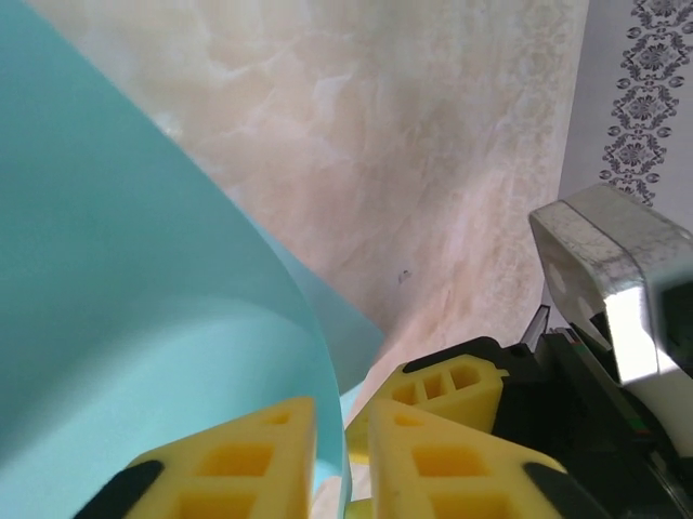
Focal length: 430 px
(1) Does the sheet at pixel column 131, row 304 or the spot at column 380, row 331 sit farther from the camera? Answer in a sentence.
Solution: For the sheet at pixel column 131, row 304 versus the spot at column 380, row 331, the deeper object is the spot at column 380, row 331.
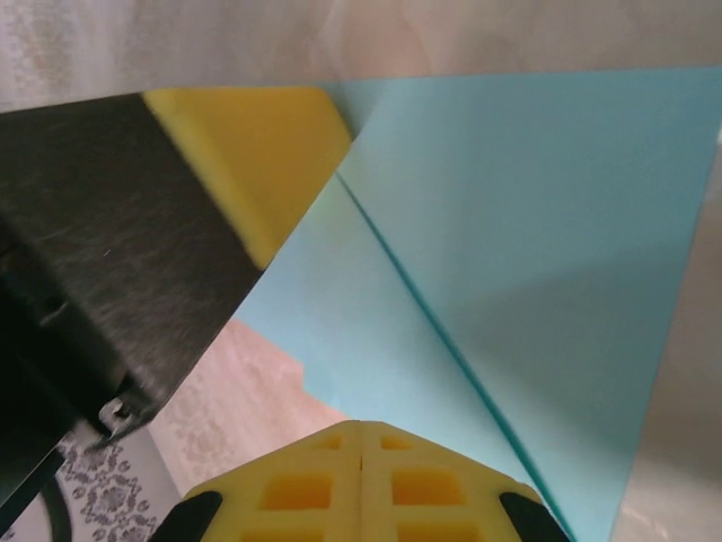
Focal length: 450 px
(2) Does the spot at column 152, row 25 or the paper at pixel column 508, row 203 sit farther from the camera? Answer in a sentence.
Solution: For the spot at column 152, row 25 versus the paper at pixel column 508, row 203, the deeper object is the spot at column 152, row 25.
